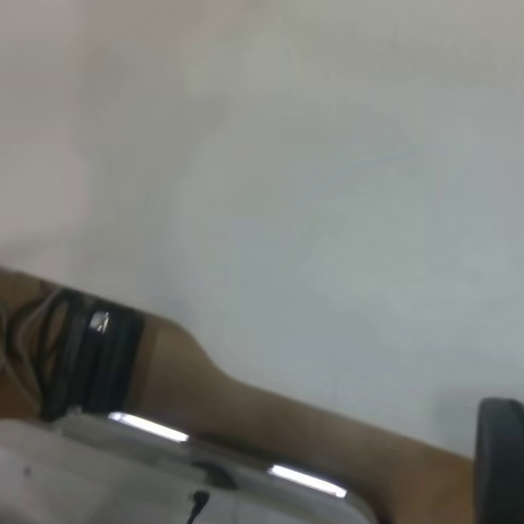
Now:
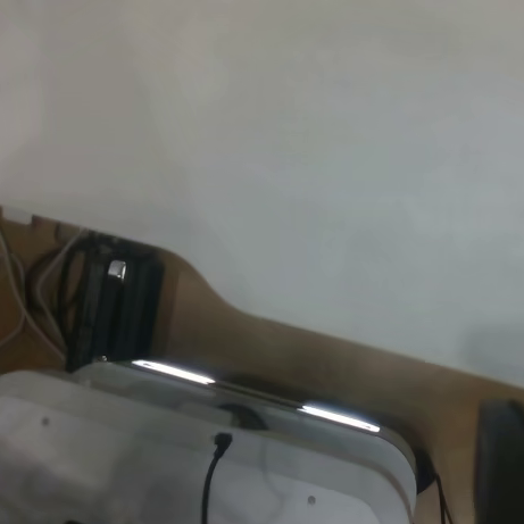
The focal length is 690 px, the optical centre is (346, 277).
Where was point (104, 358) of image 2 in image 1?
[79, 408]
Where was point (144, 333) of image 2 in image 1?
[120, 386]
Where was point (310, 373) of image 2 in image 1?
[281, 435]
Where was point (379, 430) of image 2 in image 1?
[344, 496]
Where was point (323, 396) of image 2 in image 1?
[292, 459]
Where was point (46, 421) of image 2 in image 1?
[27, 470]
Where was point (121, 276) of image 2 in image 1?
[102, 329]
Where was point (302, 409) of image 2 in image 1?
[272, 472]
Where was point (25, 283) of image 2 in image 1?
[6, 330]
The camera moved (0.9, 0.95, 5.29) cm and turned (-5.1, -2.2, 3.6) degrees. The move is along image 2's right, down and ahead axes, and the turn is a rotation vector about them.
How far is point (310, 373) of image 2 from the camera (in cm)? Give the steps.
Match in image 1: (281, 435)
Lens distortion: small
Corrected for the turn = (281, 435) rotated by (5.1, 2.2, -3.6) degrees = (316, 374)
Parallax in x = 316 − 310 = 6 px, too small to triangulate
Depth by eye ≈ 126.9 cm
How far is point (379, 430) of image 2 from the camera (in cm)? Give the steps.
Match in image 1: (344, 496)
Lens distortion: small
Corrected for the turn = (344, 496) rotated by (5.1, 2.2, -3.6) degrees = (382, 429)
Parallax in x = 382 − 379 = 3 px, too small to triangulate
Depth by eye ≈ 101.1 cm
